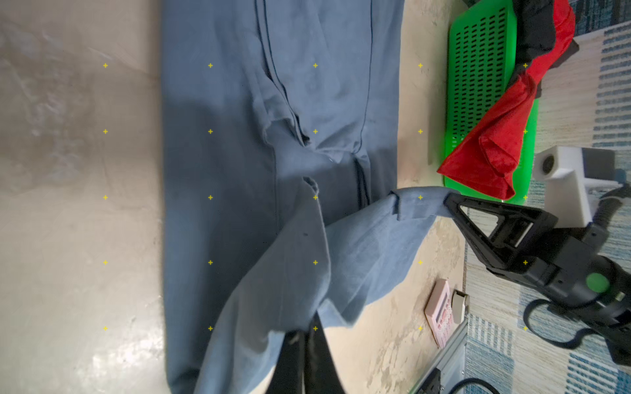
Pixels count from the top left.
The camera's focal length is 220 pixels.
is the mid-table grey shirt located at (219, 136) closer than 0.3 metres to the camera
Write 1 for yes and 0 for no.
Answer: 1
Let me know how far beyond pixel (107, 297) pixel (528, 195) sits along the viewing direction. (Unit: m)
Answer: 0.375 metres, approximately.
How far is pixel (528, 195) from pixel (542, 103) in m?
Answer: Approximately 0.190 metres.
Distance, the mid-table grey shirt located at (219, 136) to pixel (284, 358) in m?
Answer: Roughly 0.142 metres in a straight line.
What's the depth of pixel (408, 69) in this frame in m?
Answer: Looks like 0.330 metres.
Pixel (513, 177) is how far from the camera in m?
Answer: The depth is 0.515 metres.
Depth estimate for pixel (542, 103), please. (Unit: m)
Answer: Somewhere near 0.482 metres.
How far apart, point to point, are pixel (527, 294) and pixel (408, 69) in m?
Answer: I'd say 0.581 metres.
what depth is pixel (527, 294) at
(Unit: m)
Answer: Roughly 0.523 metres from the viewpoint.
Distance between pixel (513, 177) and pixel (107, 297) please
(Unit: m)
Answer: Best guess: 0.728 metres.
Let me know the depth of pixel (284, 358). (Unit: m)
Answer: Close to 0.066 metres.
